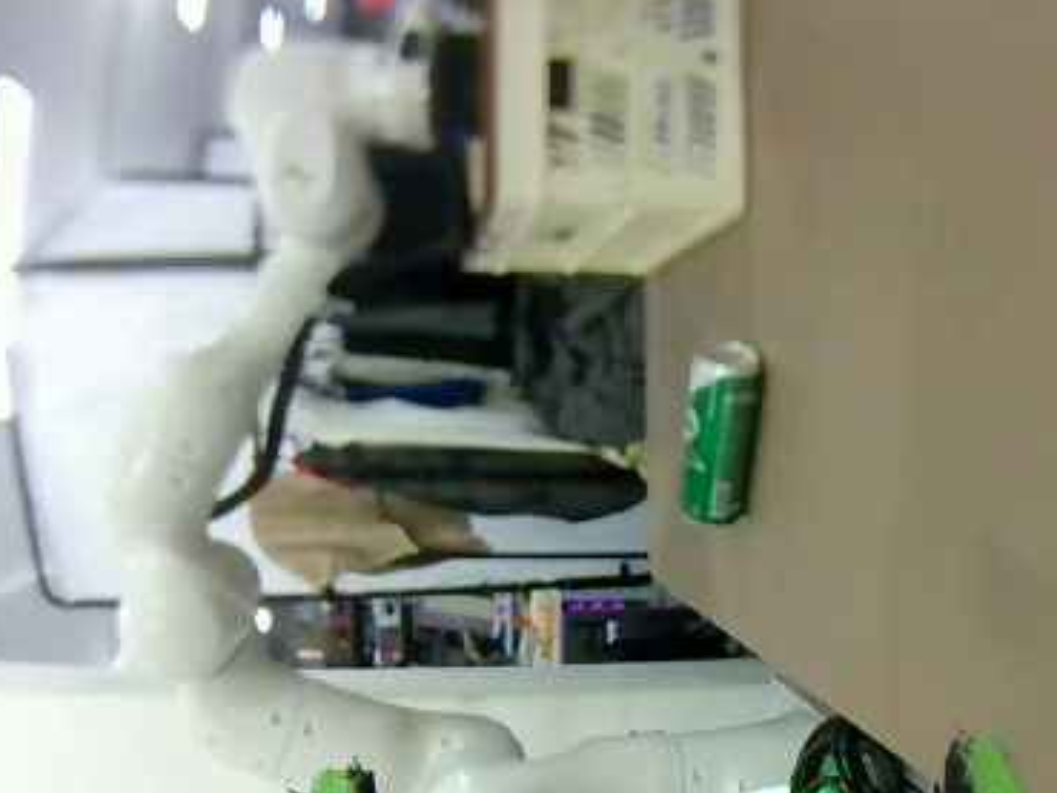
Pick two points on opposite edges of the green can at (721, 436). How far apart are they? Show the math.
Physical size: about 14.0 cm
Opposite edges: (718, 523), (725, 345)
Size in the image = sqrt((725 - 718)^2 + (523 - 345)^2) = 178 px
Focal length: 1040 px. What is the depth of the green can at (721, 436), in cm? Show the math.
Distance = focal length * physical size / size in the image = 1040 * 14.0 / 178 = 81.8 cm
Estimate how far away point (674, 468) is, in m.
1.050
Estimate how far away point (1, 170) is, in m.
2.417
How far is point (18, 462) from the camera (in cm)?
222.8
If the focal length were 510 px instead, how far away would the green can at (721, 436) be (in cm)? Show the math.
Distance = focal length * physical size / size in the image = 510 * 14.0 / 178 = 40.1 cm
